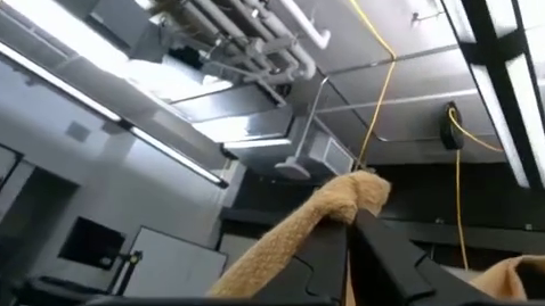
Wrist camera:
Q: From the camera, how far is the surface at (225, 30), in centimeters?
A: Its depth is about 264 centimeters.
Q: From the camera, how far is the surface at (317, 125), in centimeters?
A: Its depth is about 341 centimeters.
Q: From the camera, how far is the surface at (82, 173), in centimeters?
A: Its depth is about 368 centimeters.
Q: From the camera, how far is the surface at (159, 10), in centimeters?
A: Its depth is about 287 centimeters.
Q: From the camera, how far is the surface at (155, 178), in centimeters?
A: Its depth is about 408 centimeters.
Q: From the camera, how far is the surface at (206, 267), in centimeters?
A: Its depth is about 434 centimeters.
